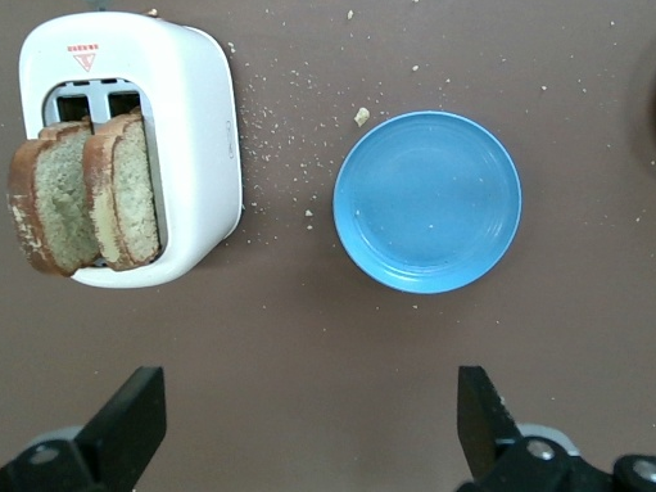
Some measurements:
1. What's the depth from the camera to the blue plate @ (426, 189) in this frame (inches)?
Roughly 21.2 in.
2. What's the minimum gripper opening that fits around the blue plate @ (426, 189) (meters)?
Somewhere near 0.196 m.
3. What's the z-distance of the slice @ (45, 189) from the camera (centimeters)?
Looks like 33.9 cm.
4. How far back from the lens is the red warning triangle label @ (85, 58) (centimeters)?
37.2 cm.
